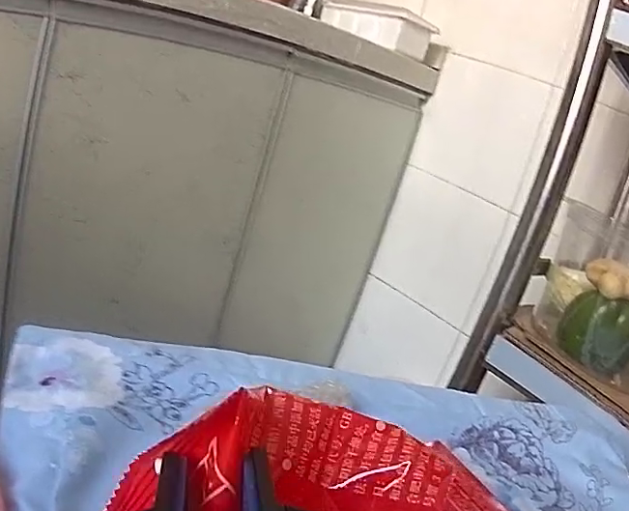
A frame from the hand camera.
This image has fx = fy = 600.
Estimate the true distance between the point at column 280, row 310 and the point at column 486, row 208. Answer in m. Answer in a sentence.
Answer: The distance from the point at column 280, row 310 to the point at column 486, row 208 is 0.443m.
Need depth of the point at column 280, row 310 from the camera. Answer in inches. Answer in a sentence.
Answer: In this image, the depth of the point at column 280, row 310 is roughly 44.9in.
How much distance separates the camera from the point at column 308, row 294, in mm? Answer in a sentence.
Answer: The distance between the lens and the point at column 308, row 294 is 1177mm.
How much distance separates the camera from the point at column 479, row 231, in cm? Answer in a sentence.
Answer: Measured from the camera, the point at column 479, row 231 is 111.6cm away.
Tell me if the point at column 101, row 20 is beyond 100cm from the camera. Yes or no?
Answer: no
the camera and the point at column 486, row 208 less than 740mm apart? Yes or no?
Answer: no
